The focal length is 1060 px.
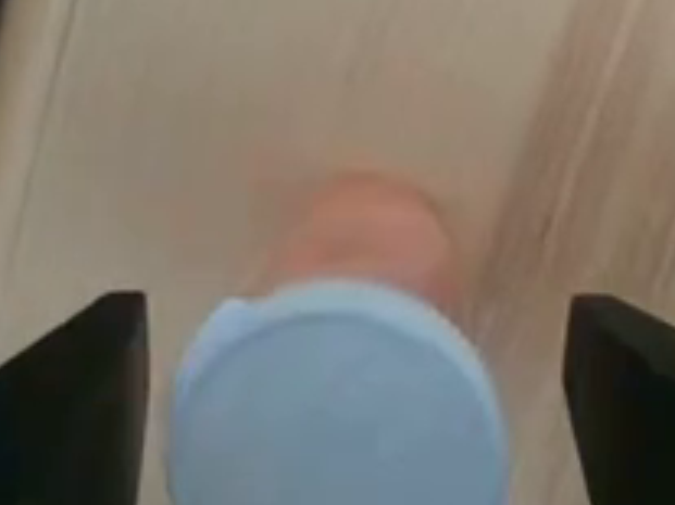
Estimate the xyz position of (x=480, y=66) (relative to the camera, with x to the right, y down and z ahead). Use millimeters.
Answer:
(18, -24, 133)

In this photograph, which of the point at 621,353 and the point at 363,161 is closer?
the point at 621,353

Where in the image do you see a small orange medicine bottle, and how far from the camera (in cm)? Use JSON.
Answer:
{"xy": [340, 444], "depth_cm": 8.0}

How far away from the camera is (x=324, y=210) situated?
13.6cm

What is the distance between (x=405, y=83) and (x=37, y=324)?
0.062m

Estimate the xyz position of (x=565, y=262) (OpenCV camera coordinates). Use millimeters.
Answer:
(29, 1, 138)

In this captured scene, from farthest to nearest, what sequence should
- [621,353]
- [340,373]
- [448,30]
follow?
[448,30] → [621,353] → [340,373]

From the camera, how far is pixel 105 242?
0.145m

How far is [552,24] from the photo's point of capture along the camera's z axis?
0.428 feet

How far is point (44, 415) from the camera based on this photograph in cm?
7.4

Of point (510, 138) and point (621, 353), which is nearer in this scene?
point (621, 353)

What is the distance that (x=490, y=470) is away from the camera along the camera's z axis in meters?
0.080

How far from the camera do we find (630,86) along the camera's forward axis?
0.131 m

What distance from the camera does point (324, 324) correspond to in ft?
0.256

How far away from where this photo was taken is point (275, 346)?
79mm

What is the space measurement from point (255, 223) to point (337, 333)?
0.214ft

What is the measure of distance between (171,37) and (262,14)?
0.013 m

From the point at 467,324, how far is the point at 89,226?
0.174ft
